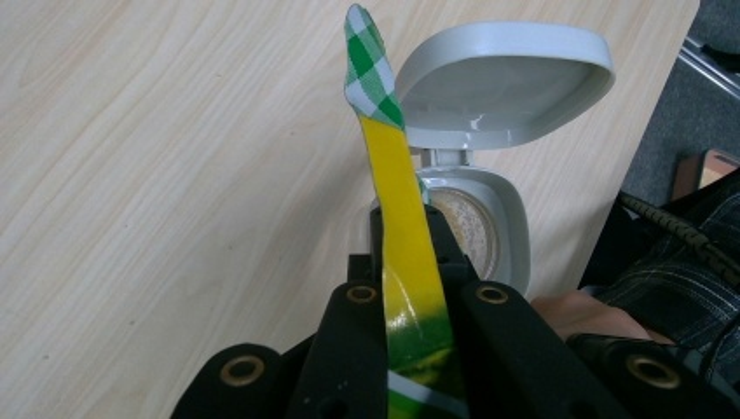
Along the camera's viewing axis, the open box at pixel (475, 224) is 203 mm out.
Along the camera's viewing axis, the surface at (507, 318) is 66 mm out.
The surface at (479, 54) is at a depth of 111 mm.
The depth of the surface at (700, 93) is 1137 mm.
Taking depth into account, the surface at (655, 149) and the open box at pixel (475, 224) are 1184 mm apart.
